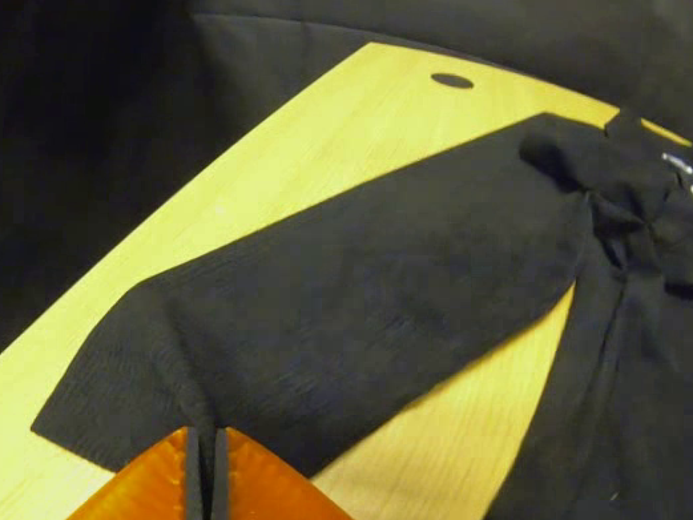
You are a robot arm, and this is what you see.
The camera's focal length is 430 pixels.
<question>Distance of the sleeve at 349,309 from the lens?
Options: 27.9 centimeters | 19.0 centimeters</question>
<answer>19.0 centimeters</answer>
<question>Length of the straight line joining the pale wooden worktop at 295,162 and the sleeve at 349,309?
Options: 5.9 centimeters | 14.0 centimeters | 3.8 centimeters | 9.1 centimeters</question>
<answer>14.0 centimeters</answer>
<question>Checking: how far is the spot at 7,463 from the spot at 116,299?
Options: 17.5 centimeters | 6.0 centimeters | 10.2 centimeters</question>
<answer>10.2 centimeters</answer>
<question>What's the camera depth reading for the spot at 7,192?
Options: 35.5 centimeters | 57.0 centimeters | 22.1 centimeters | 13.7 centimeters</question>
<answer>35.5 centimeters</answer>
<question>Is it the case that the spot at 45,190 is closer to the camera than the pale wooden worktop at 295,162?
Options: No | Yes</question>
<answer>No</answer>
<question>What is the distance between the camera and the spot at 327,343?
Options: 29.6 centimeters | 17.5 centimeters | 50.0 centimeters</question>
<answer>17.5 centimeters</answer>
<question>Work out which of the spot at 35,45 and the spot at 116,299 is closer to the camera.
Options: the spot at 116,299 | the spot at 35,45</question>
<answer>the spot at 116,299</answer>
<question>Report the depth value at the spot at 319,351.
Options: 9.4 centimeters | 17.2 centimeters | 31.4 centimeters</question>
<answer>17.2 centimeters</answer>
